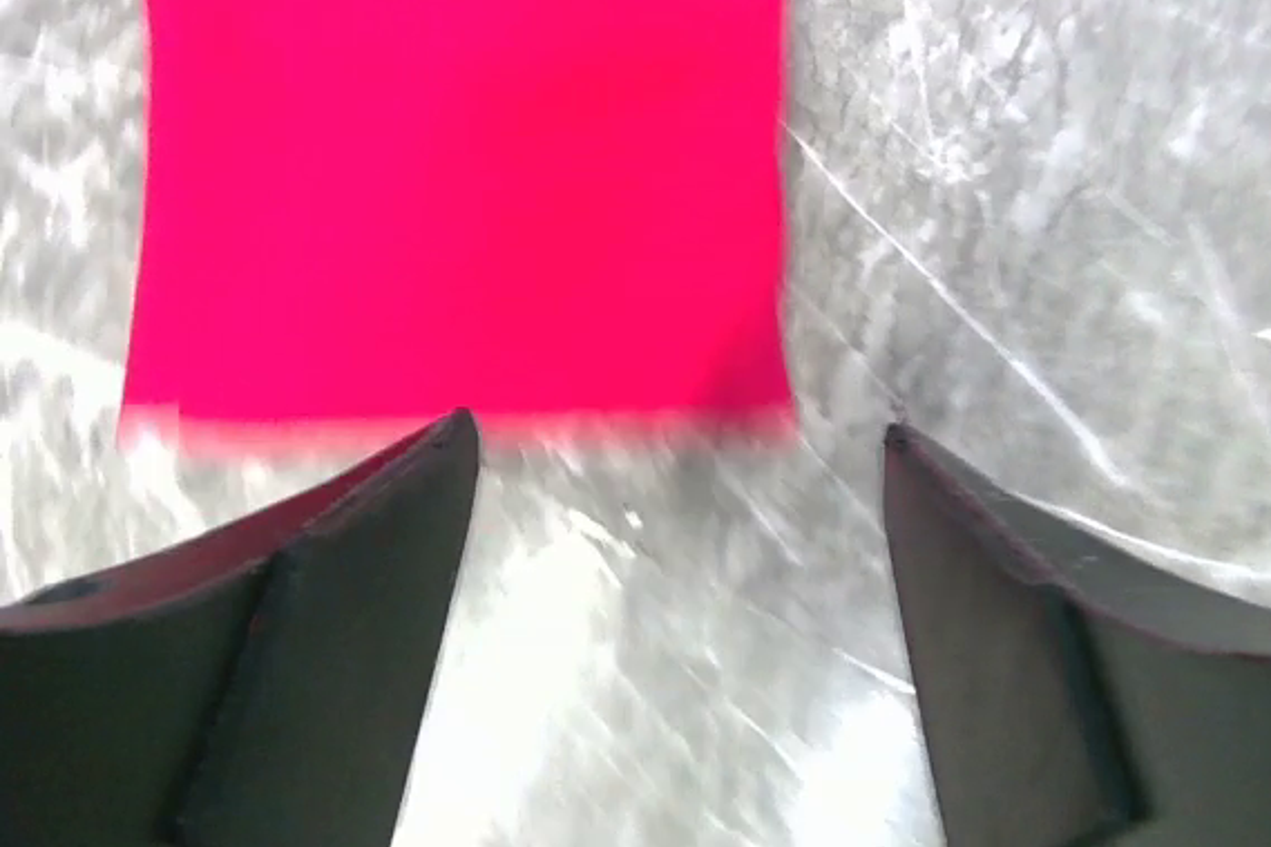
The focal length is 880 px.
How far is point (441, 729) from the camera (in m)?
0.29
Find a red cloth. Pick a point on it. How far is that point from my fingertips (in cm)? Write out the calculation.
Where the fingertips would meet: at (676, 442), depth ≈ 14.9 cm
Red cloth: at (463, 97), depth ≈ 31.0 cm
Ahead = object depth - fingertip depth = 31.0 - 14.9 = 16.1 cm
Right of the fingertips ≈ -8.2 cm
Down from the fingertips ≈ -10.4 cm
Distance = sqrt(ahead^2 + right^2 + down^2) = sqrt(16.1^2 + (-8.2)^2 + (-10.4)^2) = 20.8 cm
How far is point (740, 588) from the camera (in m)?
0.30
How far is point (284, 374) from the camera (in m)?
0.31
